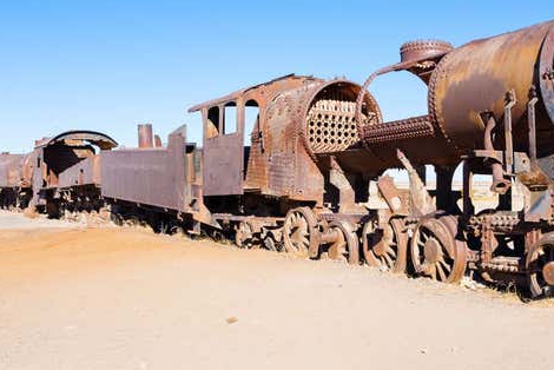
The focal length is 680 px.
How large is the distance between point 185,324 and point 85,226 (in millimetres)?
15282

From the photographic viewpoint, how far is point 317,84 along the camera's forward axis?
37.7 ft

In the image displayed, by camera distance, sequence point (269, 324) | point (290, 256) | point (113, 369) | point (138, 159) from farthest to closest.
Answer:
point (138, 159) > point (290, 256) > point (269, 324) > point (113, 369)

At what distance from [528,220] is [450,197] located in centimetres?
291

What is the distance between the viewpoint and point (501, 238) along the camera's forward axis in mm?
8713

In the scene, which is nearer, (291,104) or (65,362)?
(65,362)

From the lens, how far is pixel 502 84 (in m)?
7.41

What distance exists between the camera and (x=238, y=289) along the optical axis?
27.3 feet

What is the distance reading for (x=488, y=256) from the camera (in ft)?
26.9

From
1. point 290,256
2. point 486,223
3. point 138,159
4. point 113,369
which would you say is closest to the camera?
point 113,369

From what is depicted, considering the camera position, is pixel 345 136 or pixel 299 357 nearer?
pixel 299 357

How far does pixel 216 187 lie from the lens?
44.3ft

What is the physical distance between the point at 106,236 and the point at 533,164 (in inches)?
417

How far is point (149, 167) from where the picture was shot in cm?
1730

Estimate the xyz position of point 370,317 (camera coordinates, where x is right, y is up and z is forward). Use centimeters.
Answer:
(93, -130, 678)

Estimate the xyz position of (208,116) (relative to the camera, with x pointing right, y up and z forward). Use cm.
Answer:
(-142, 143, 1411)

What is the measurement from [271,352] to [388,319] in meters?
1.57

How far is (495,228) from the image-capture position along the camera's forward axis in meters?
8.08

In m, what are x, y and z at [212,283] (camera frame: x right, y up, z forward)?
(-0.81, -1.24, 8.76)

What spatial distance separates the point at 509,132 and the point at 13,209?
96.3ft

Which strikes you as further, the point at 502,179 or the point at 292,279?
the point at 292,279

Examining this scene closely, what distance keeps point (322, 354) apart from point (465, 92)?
12.9 feet

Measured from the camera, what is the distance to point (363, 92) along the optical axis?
33.1 feet
